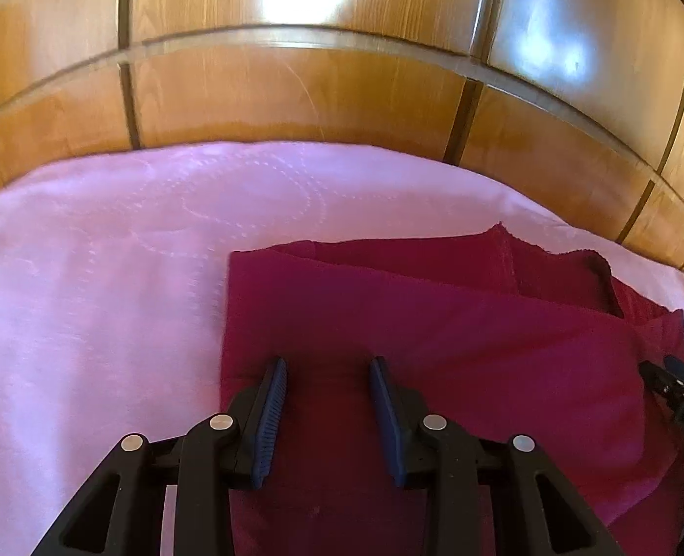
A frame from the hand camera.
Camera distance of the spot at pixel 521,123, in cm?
28.0 centimeters or so.
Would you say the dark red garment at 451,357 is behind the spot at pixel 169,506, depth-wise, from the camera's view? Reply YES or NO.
YES
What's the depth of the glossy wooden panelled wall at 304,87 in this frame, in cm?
It's 27.4 centimeters away.
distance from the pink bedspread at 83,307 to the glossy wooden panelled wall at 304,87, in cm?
28.8 centimeters or so.
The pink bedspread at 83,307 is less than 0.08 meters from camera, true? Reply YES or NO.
NO
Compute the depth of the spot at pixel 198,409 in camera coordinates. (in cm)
10.5 centimeters.
